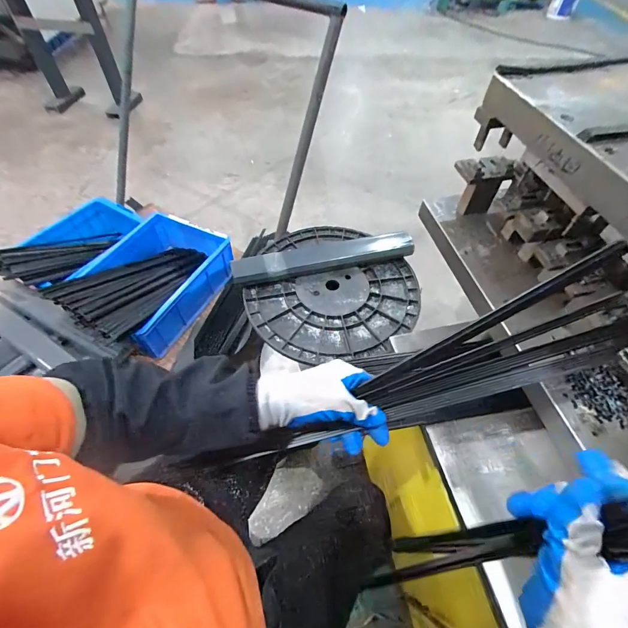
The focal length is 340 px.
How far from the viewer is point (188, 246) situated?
1.356 m

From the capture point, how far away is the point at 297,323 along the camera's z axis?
90.2 centimetres

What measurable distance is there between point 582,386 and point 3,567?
56.9 centimetres

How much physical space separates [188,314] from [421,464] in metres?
0.896

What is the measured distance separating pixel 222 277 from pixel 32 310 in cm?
60.5

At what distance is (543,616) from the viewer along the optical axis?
0.720 feet

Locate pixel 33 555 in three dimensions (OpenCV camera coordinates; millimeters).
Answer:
(-146, 125, 179)

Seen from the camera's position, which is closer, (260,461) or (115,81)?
(260,461)

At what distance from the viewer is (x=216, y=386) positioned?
0.345 metres

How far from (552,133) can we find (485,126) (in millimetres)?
140

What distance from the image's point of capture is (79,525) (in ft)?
0.670

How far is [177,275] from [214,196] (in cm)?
94.6

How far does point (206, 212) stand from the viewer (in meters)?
1.796

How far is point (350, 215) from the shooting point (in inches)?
70.20

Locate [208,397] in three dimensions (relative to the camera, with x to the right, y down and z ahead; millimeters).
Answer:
(-105, 83, 343)

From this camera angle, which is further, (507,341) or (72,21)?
(72,21)

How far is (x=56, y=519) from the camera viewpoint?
7.79 inches

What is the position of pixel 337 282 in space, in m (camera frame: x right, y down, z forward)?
(0.067, -0.089, 0.973)

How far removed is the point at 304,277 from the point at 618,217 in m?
0.696

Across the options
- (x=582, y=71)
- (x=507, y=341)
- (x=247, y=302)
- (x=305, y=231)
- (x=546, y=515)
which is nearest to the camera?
(x=546, y=515)

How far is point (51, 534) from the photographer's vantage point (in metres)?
0.191

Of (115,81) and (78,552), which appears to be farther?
(115,81)

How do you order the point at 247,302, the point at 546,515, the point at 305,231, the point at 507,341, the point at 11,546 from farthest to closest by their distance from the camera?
1. the point at 305,231
2. the point at 247,302
3. the point at 507,341
4. the point at 546,515
5. the point at 11,546
